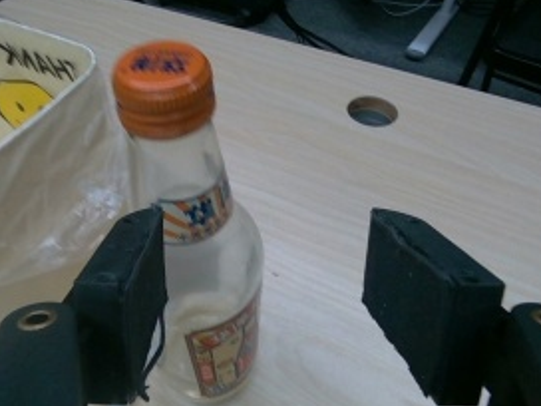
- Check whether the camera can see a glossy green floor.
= No.
- What distance separates the spot at (251, 381) from the camera, in centimeters? No need to be exact. Leave out the unit.
= 26
- Do you have the bottle in sight?
= Yes.
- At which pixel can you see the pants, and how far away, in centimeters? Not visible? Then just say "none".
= none
